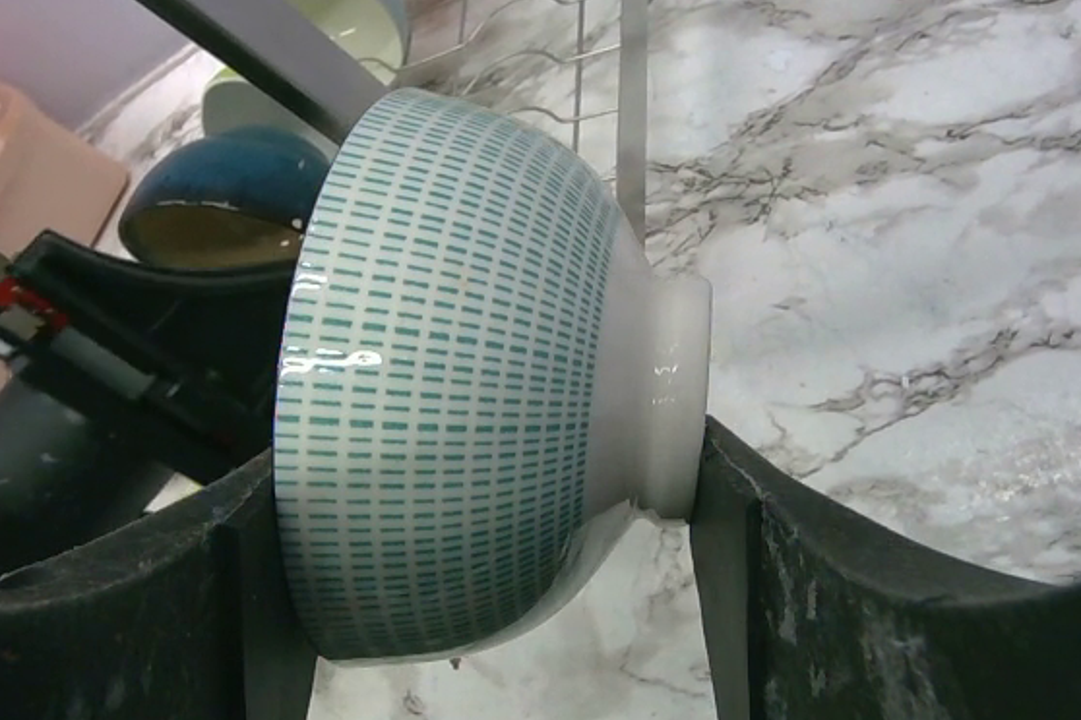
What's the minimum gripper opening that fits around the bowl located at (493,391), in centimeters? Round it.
Around 7 centimeters

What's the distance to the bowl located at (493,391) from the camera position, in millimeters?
Around 106 millimeters

